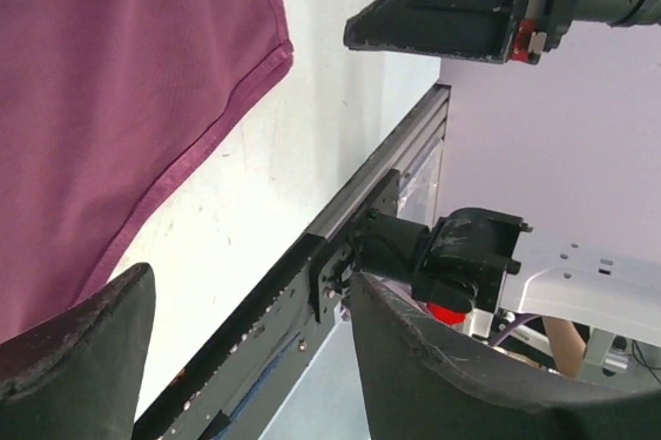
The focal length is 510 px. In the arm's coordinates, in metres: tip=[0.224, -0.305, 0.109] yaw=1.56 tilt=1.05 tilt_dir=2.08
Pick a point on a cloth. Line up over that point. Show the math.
Cloth: pixel (7, 80)
Spot straight below the gripper: (42, 210)
Gap right in the picture ≈ -0.004 m
Gap up in the picture ≈ 0.051 m
Picture right, in the arm's axes = (cos(yaw), sin(yaw)) = (cos(1.56), sin(1.56)) = (0.011, 1.000)
Picture up, in the arm's axes = (-sin(yaw), cos(yaw)) = (-1.000, 0.011)
Move = gap right · picture right + gap up · picture up = -0.004 · (0.011, 1.000) + 0.051 · (-1.000, 0.011) = (-0.051, -0.003) m
New position = tip + move = (0.224, -0.305) + (-0.051, -0.003) = (0.173, -0.308) m
Distance to move = √((-0.051)² + (-0.003)²) = 0.051 m
Lined up before the move (within 0.02 m)? 0.051 ≥ 0.02, so no
